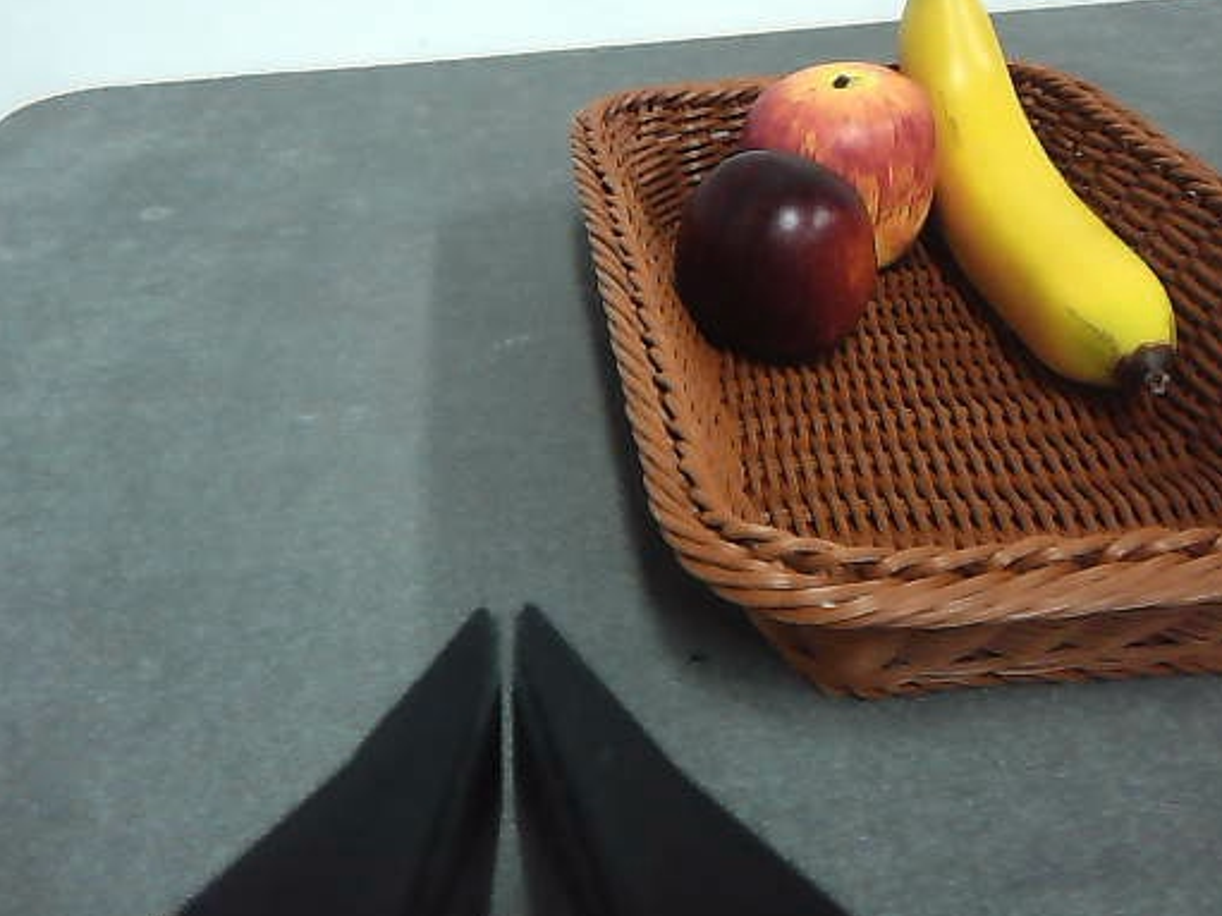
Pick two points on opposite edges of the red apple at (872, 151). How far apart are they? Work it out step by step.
Actual span: about 6.8 cm
Edges: (786, 76), (932, 203)
Span in the image = sqrt((932 - 786)^2 + (203 - 76)^2) = 194 px
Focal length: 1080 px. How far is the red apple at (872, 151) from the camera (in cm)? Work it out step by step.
Depth = focal length * actual span / span in the image = 1080 * 6.8 / 194 = 37.9 cm
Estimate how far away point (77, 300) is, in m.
0.45
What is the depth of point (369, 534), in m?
0.32
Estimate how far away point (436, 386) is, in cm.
38.1
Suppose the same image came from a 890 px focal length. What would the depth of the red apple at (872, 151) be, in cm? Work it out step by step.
Depth = focal length * actual span / span in the image = 890 * 6.8 / 194 = 31.2 cm
